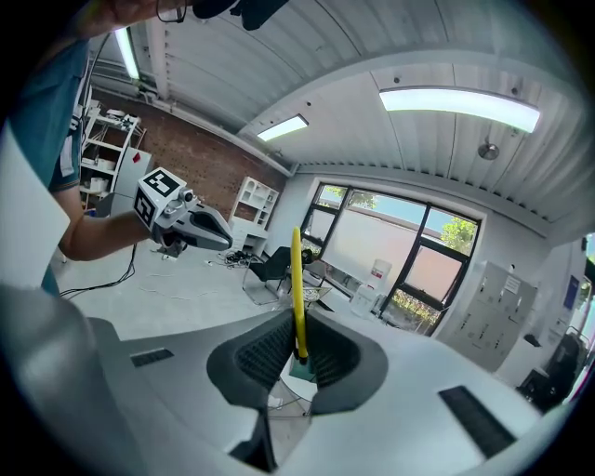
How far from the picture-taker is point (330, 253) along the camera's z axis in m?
3.879

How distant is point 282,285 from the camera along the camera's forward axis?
341.2 centimetres

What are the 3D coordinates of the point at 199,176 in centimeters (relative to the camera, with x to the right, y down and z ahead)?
(-283.0, -181.0, 337.0)

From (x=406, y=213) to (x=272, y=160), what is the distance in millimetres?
4179

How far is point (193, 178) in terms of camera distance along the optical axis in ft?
10.799

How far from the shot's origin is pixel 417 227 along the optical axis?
8.025 feet

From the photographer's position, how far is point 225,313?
1.782 meters

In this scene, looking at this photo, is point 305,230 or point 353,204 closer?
point 353,204

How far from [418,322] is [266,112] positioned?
4.994 m

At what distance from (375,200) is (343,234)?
1.229 meters

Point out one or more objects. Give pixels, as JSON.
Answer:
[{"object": "yellow stick", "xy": [296, 280]}]

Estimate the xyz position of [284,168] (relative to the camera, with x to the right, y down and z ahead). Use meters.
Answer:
(-0.453, -2.509, 4.697)

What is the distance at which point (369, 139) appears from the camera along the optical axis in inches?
82.53

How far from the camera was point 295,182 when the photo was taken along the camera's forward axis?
16.351 feet

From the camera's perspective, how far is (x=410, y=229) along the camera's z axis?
256.6 cm

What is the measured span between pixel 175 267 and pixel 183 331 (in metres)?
1.458

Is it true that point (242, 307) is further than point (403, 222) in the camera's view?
No

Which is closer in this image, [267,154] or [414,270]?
[414,270]
